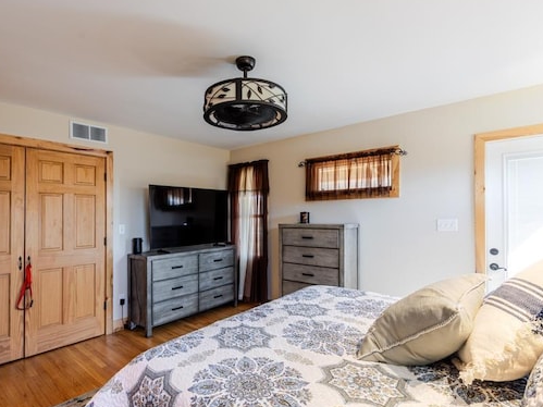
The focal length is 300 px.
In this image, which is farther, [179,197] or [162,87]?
[179,197]

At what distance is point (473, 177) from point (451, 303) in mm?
2259

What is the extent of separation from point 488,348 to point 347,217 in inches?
108

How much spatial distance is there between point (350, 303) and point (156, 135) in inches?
126

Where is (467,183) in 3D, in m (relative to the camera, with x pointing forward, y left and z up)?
(3.00, -1.86, 0.19)

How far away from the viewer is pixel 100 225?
3265mm

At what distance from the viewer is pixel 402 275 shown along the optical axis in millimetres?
3324

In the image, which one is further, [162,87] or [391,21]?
[162,87]

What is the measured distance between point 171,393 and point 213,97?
1566mm

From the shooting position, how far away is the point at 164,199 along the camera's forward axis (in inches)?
144

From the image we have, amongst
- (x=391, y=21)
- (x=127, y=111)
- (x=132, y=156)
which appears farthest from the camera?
(x=132, y=156)

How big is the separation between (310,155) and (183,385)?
3.41 meters

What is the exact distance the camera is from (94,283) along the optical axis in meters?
3.20

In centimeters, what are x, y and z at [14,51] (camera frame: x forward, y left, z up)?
(186, 169, 100)

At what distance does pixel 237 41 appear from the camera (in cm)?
190

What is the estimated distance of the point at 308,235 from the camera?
359cm

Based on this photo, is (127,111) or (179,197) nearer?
(127,111)

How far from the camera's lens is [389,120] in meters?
3.47

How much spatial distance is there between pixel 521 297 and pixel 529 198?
2092 mm

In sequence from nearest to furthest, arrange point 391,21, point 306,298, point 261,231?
point 391,21, point 306,298, point 261,231

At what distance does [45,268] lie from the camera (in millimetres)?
2834

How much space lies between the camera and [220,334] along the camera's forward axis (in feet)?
4.90

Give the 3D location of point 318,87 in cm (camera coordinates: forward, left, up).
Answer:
(265, -39, 100)
